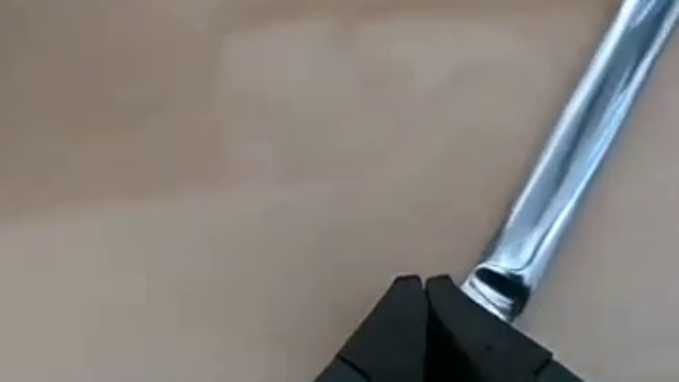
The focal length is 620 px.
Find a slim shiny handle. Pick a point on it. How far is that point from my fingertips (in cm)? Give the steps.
Where the fingertips would meet: pixel (424, 296), depth ≈ 10.9 cm
Slim shiny handle: pixel (620, 85), depth ≈ 12.3 cm
Forward = object depth - fingertip depth = 12.3 - 10.9 = 1.4 cm
Right of the fingertips ≈ 4.1 cm
Down from the fingertips ≈ -4.0 cm
Distance = √(forward² + right² + down²) = √(1.4² + 4.1² + (-4.0)²) = 5.9 cm
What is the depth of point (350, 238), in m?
0.117
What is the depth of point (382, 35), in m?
0.129
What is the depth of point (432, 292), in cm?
9.6
